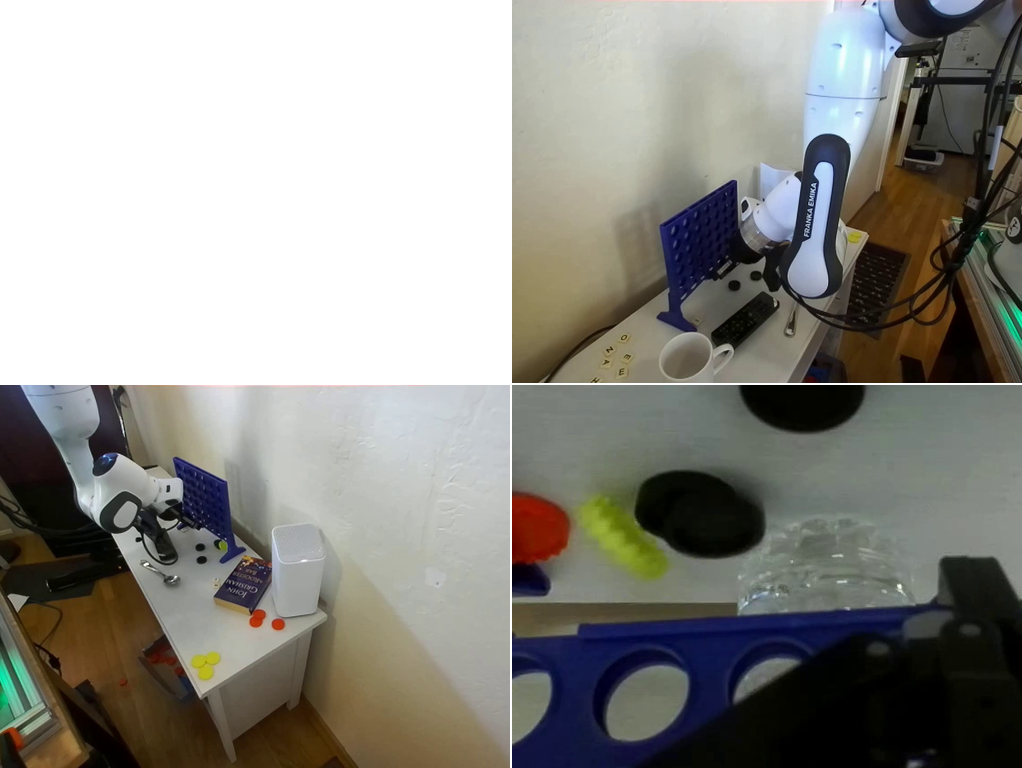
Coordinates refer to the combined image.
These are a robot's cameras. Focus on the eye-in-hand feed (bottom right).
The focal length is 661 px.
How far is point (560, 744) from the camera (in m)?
0.148
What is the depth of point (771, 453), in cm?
20.1
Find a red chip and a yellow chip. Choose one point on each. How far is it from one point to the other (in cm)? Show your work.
Red chip: pixel (512, 527), depth ~ 20.7 cm
Yellow chip: pixel (624, 535), depth ~ 21.9 cm
Difference in the image plane ~ 3.1 cm
Depth difference = 21.9 - 20.7 = 1.2 cm
Distance = sqrt(difference in the image plane**2 + depth difference**2) = sqrt(3.1**2 + 1.2**2) = 3.3 cm
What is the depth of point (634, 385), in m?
0.174
